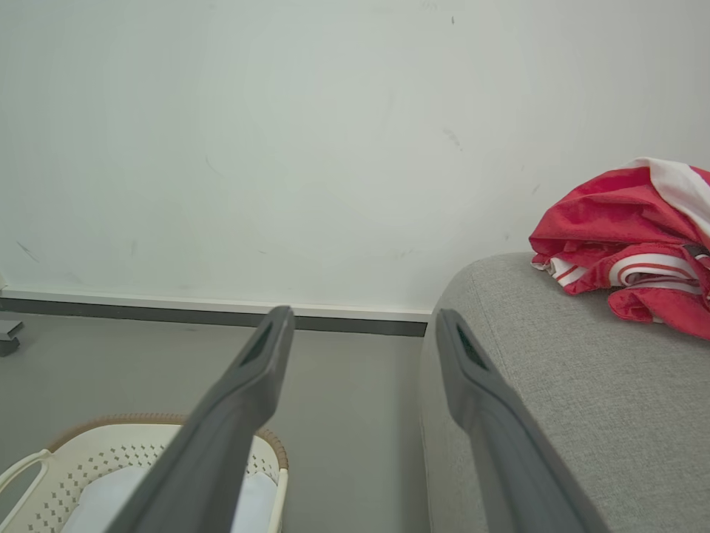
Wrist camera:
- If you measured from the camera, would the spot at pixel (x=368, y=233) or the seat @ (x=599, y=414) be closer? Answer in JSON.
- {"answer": "seat @ (x=599, y=414)"}
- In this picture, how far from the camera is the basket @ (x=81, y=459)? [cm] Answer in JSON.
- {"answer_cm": 44.1}
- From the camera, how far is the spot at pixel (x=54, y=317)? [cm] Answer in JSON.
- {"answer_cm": 88.3}
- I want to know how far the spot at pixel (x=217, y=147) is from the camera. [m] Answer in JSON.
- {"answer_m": 0.664}
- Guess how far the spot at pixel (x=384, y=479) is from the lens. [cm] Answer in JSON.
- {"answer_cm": 53.0}
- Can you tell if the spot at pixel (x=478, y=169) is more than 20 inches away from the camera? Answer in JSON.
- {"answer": true}
